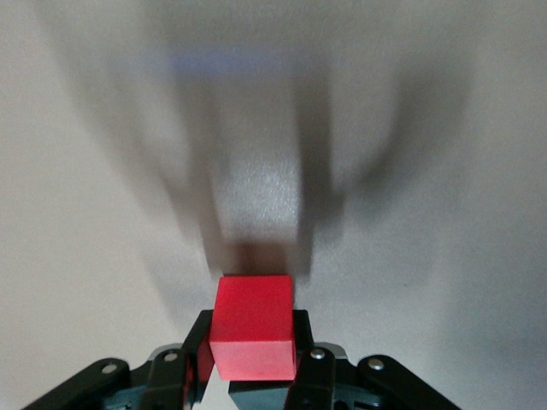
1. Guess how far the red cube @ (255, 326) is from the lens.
0.141 meters
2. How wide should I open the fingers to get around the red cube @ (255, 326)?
0.035 meters
